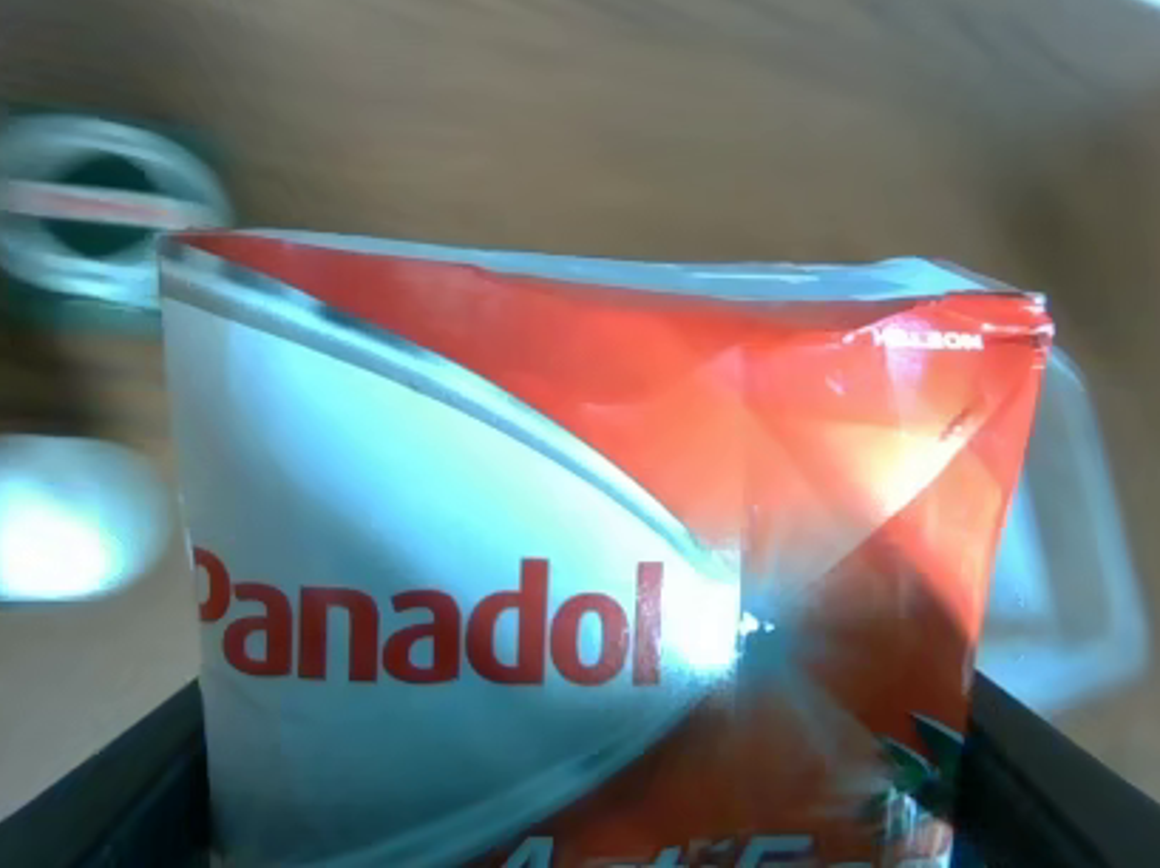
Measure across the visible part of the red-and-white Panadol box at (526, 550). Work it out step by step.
Actual span ≈ 6.1 cm
Edges: (194, 550), (991, 550)
Span in the image = 991 - 194 = 797 px
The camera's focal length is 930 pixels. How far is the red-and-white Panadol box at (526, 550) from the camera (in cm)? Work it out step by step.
Depth = focal length × actual span / span in the image = 930 × 6.1 / 797 = 7.1 cm
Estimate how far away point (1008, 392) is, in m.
0.072
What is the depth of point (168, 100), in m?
0.311
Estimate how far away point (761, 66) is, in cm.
48.3
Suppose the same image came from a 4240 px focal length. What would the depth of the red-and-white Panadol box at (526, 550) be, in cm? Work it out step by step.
Depth = focal length × actual span / span in the image = 4240 × 6.1 / 797 = 32.5 cm
